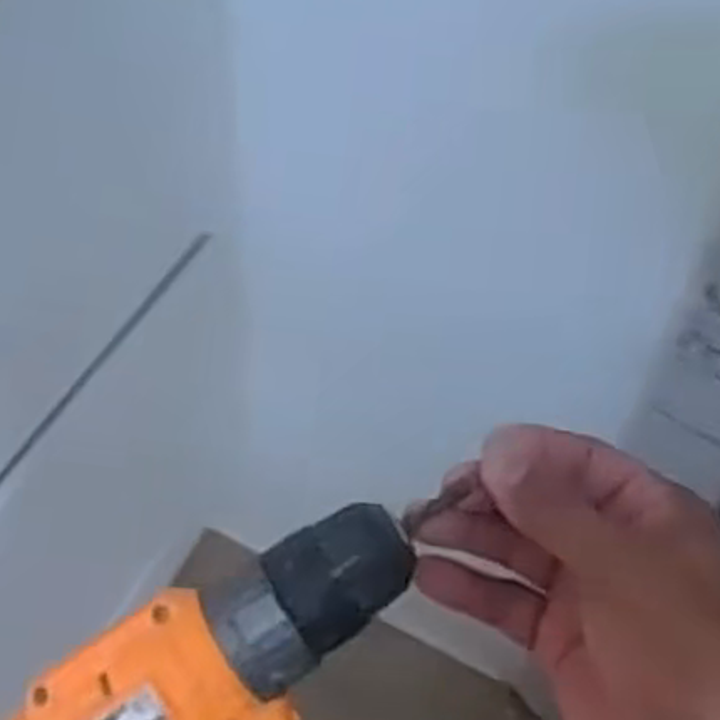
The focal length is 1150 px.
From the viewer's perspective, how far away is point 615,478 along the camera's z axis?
44.2cm

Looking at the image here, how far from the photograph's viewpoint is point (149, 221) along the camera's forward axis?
88.8cm

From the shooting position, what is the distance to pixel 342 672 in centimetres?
139.3

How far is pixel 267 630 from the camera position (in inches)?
16.02

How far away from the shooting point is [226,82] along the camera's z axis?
2.898 ft

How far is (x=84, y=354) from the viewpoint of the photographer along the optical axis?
91.6 centimetres

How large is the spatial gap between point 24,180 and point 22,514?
0.910ft

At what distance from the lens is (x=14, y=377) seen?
33.62 inches

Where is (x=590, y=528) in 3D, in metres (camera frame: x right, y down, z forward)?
(0.080, 0.058, 0.406)

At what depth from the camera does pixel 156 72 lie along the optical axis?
840mm

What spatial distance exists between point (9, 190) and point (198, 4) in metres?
0.200

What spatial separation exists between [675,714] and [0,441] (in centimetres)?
62.0

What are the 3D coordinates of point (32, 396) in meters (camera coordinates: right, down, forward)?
(-0.248, 0.026, 0.880)

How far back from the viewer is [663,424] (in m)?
0.975

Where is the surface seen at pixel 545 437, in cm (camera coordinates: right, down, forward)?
(7.2, 3.0, 45.2)
